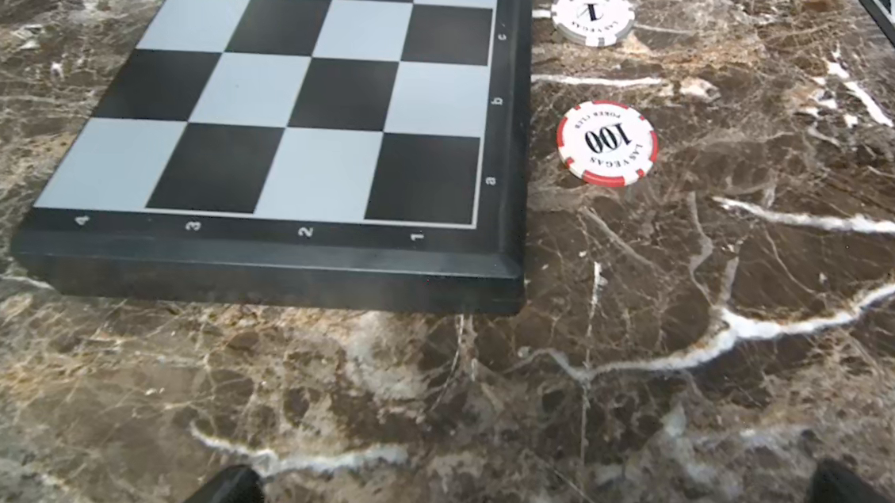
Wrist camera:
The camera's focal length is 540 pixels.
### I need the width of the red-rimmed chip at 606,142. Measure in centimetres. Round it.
4

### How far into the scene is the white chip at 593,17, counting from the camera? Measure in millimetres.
254

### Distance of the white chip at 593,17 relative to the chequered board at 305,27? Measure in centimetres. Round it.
13

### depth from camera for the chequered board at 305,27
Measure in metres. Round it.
0.20

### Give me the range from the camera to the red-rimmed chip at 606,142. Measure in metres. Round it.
0.21

